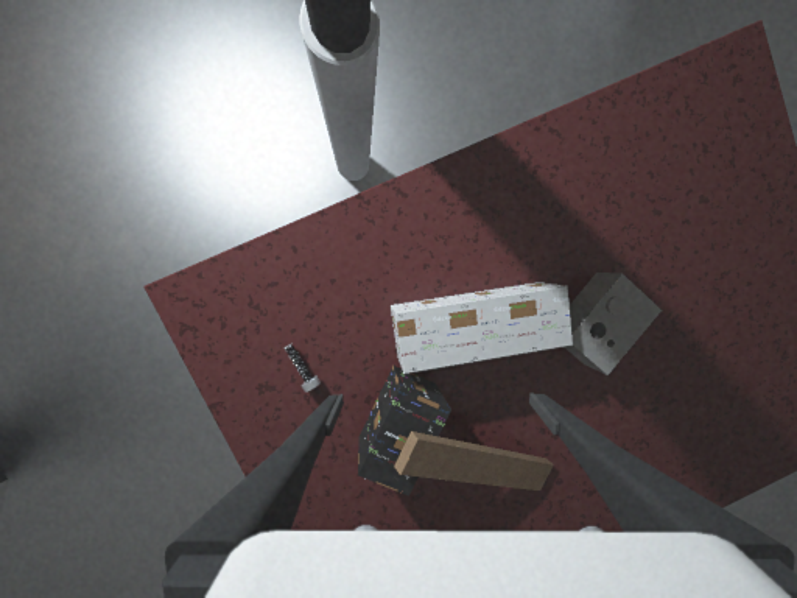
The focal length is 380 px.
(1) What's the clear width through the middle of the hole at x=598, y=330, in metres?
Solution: 0.02 metres
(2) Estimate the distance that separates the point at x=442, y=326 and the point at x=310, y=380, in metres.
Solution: 0.18 metres
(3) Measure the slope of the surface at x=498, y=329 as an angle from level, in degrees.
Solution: 0°
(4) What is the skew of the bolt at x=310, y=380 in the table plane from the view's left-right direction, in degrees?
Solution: 61°
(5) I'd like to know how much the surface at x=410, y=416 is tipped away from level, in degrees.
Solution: 0°
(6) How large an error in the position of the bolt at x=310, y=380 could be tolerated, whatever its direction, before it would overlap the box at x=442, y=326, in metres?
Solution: 0.10 metres
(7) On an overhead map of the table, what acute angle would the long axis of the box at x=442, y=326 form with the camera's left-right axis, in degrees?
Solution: 8°
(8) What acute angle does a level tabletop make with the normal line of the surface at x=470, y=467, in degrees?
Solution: 65°
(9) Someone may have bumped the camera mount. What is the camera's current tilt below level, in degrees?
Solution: 82°
